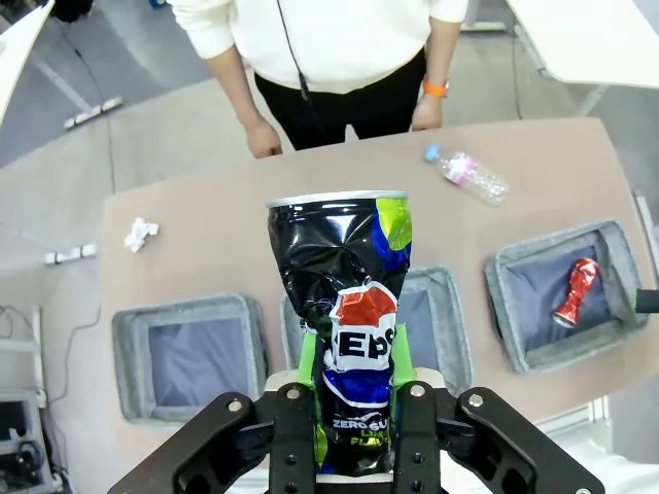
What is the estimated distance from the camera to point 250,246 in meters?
0.704

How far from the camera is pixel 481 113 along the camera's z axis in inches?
65.58

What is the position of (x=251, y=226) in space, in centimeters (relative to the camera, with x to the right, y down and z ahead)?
(-15.8, -4.8, 71.3)

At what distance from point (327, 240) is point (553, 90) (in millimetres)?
2148

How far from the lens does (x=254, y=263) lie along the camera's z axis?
695 mm

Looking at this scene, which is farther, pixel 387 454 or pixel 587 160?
pixel 587 160

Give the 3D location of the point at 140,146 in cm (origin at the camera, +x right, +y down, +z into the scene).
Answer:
(-107.7, -58.7, 184.3)

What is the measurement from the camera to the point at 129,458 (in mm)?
625

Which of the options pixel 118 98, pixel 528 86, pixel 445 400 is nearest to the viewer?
pixel 445 400

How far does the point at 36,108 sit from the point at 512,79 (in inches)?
131.83

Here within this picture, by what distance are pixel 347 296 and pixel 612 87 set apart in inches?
95.84

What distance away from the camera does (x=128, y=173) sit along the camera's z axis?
1811 millimetres

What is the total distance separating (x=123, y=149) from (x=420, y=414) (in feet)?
7.363

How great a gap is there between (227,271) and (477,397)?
64.9 centimetres

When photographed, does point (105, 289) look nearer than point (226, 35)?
No

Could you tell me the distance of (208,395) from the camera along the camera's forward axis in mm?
638

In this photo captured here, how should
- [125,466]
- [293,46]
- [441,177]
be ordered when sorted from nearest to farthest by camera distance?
[293,46] < [441,177] < [125,466]

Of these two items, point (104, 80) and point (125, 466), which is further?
point (104, 80)

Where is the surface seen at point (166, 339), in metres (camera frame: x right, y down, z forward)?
(-0.328, 0.171, 0.671)

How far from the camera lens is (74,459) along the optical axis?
147.3 cm

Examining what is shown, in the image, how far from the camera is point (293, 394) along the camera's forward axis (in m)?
0.106

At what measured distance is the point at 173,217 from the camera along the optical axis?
73.8cm

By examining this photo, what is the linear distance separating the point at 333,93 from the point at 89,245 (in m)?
1.680
